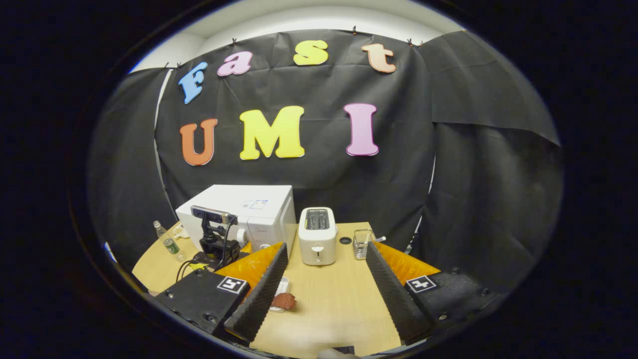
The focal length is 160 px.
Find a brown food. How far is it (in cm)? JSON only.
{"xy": [284, 302], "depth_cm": 29.0}
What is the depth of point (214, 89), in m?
0.626
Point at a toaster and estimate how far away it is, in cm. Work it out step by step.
Location: (317, 226)
Opposite edges: (298, 236), (336, 236)
Span in pixels = 336 - 298 = 38 px
Physical span: about 11.5 cm
Distance = focal length * physical span / span in pixels = 160 * 11.5 / 38 = 48.4 cm
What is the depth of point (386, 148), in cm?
77.7
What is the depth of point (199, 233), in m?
0.427
